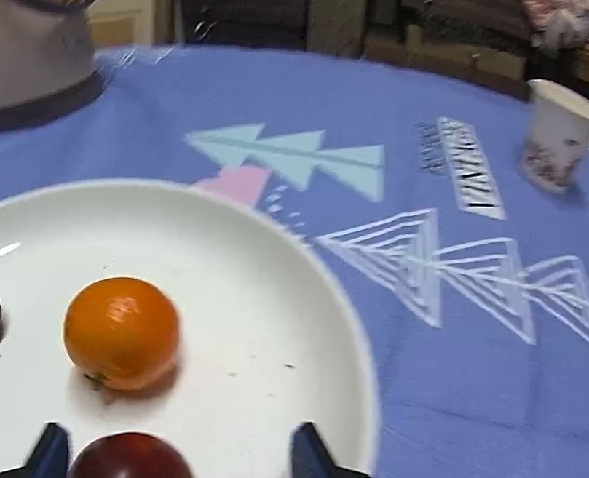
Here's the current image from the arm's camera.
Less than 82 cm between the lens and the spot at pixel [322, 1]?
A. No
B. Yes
A
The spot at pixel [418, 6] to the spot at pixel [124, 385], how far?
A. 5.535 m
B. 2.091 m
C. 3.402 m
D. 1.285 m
D
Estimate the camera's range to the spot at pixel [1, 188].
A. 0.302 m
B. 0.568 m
A
